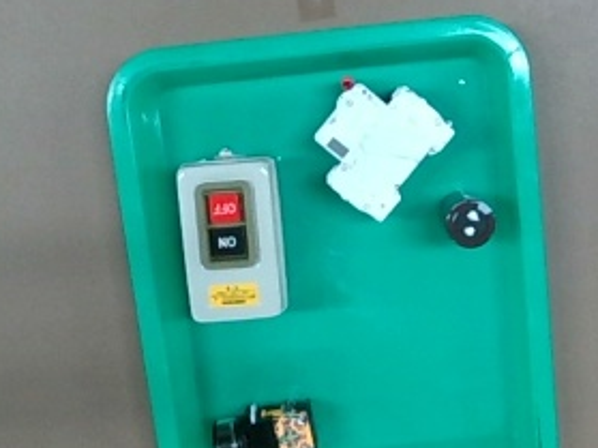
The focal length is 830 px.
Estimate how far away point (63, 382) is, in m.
0.570
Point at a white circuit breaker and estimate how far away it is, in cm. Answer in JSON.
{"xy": [226, 196], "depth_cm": 49.9}
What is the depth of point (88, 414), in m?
0.574
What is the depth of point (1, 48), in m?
0.533
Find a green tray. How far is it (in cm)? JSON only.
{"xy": [416, 341], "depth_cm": 56.8}
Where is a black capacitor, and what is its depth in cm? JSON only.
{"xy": [468, 219], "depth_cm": 50.5}
